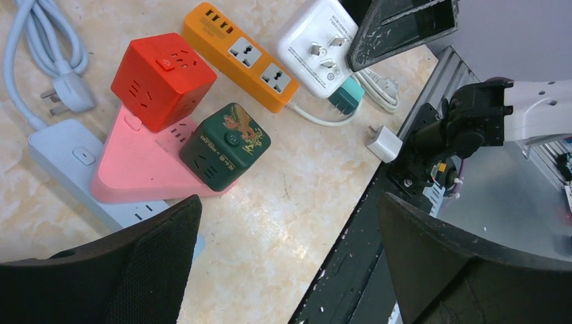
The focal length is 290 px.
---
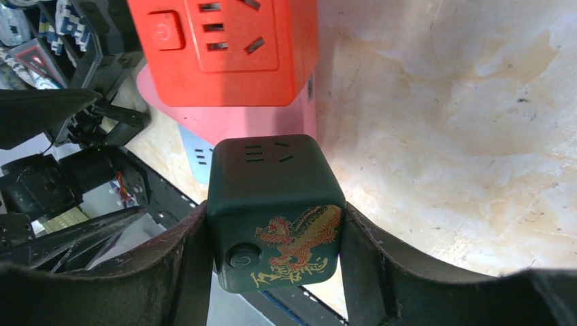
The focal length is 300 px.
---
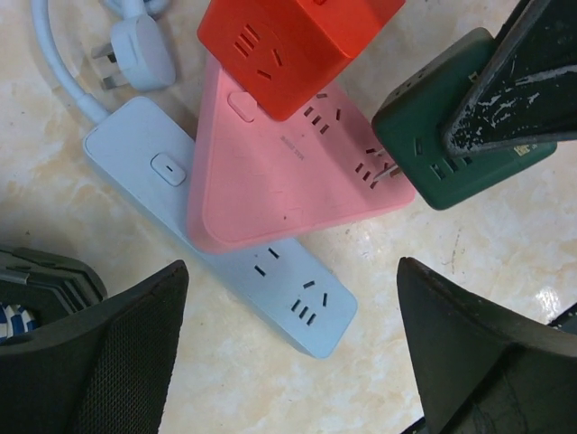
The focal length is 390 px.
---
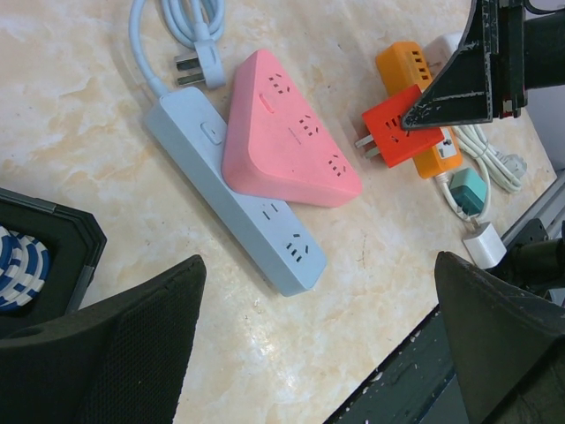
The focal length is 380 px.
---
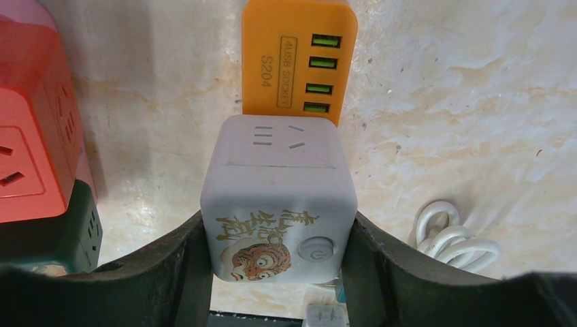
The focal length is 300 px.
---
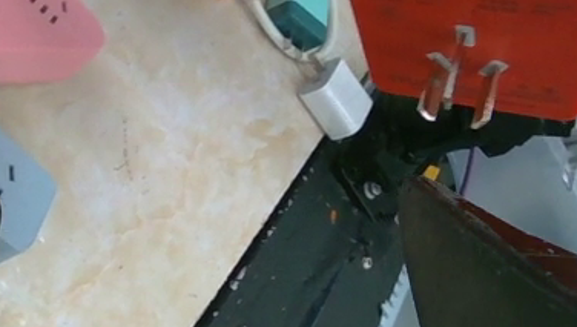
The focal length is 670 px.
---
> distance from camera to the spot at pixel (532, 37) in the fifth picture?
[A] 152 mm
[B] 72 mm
[A] 152 mm
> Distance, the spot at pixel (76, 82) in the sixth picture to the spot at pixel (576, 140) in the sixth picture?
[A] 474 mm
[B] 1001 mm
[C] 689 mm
[C] 689 mm
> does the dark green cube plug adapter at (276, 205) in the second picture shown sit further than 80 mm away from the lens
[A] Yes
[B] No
[A] Yes
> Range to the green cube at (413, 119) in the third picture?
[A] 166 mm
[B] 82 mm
[A] 166 mm
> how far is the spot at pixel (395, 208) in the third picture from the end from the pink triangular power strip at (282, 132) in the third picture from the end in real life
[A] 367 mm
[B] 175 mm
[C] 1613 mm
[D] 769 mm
[B] 175 mm
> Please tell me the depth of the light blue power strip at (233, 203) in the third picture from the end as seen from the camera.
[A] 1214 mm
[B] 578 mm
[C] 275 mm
[C] 275 mm
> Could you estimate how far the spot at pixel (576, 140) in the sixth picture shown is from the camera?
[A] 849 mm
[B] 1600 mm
[A] 849 mm
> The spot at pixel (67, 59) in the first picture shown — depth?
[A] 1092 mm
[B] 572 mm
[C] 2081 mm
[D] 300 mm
[D] 300 mm
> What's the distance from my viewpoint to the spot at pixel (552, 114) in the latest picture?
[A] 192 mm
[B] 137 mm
[A] 192 mm
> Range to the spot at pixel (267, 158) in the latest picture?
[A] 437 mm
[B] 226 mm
[A] 437 mm
